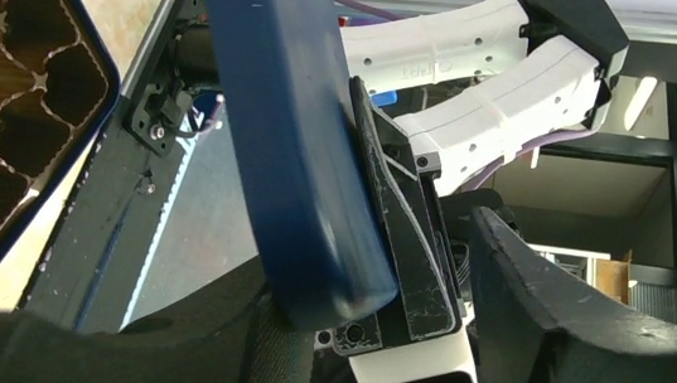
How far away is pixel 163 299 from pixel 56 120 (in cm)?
27.8

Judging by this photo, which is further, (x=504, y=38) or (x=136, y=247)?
(x=136, y=247)

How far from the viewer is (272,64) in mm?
86

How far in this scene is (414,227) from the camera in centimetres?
24.6

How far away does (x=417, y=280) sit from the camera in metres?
0.250

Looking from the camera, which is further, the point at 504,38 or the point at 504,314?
the point at 504,38

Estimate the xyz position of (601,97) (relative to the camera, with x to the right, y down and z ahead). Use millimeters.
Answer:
(233, -82, 453)

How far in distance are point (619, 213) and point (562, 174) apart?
2.011 ft

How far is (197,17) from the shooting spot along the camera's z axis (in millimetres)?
554

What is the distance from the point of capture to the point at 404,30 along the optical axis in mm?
494

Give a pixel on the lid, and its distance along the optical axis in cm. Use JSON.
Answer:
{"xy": [277, 85], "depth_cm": 8.5}

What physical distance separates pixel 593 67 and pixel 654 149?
4037 mm

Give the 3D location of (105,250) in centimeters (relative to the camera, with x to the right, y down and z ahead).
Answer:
(-19.6, 4.9, 49.0)

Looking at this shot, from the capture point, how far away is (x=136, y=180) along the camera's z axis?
1.692 feet

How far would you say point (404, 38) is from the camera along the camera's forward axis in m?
0.488

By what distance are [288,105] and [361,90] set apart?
135 mm

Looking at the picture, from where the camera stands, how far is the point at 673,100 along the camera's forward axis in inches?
151.53

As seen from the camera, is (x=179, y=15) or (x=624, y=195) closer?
(x=179, y=15)
